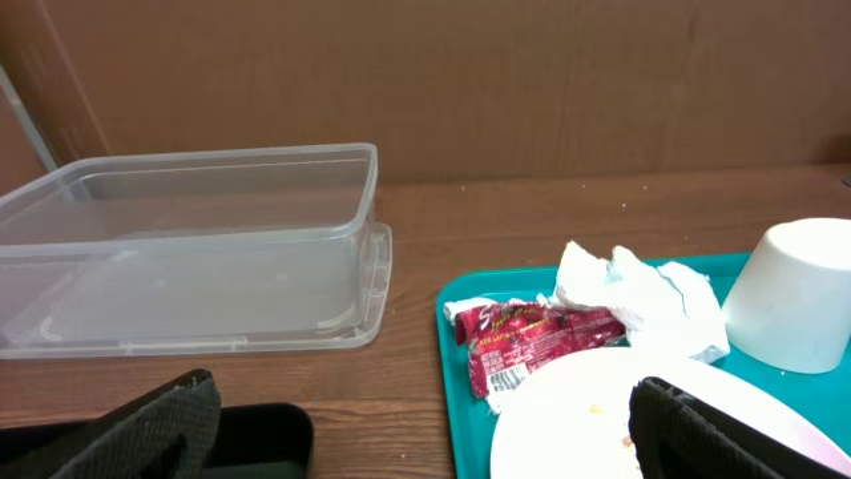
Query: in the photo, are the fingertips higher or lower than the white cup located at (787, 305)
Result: In the photo, the fingertips appear lower than the white cup located at (787, 305).
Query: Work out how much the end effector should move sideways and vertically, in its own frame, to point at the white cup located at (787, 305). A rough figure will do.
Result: Move the gripper 24 cm right and 9 cm down.
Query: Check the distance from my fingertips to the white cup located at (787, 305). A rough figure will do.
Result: My estimate: 30 cm.
